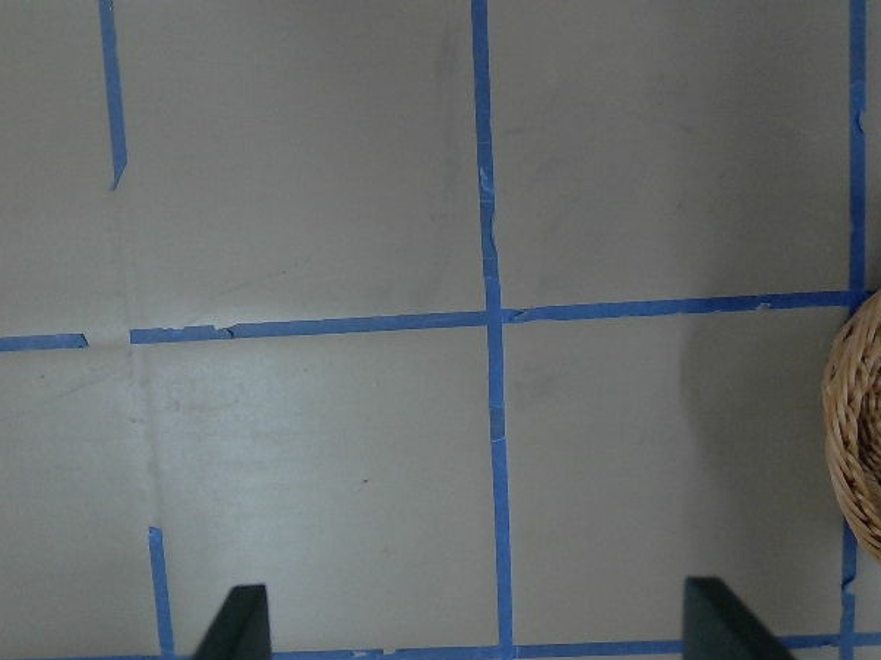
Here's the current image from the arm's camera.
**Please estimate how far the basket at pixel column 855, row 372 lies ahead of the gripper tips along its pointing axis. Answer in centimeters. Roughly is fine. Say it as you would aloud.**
Twenty-two centimetres.

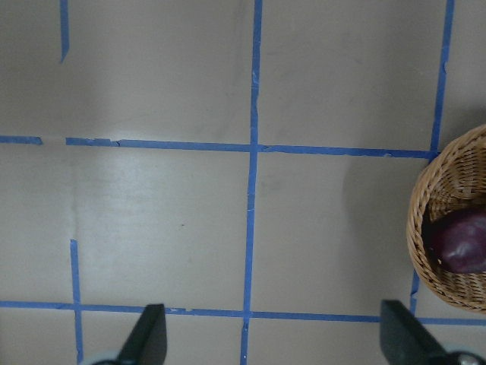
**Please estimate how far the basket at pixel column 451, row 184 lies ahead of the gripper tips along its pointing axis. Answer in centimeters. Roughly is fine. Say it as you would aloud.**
Thirty centimetres.

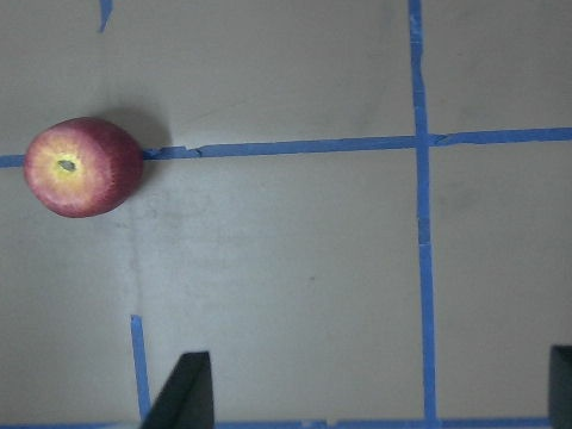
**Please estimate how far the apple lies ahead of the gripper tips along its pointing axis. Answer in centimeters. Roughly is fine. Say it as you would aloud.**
Twenty-three centimetres.

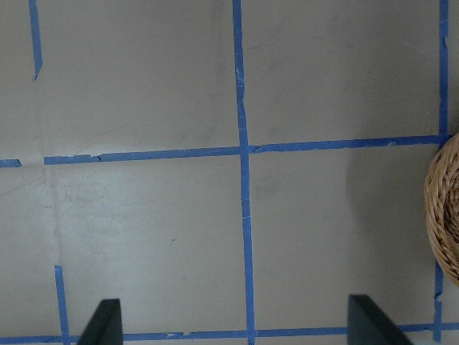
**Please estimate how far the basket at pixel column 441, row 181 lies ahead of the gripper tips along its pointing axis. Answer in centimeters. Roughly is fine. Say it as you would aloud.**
Twenty-two centimetres.

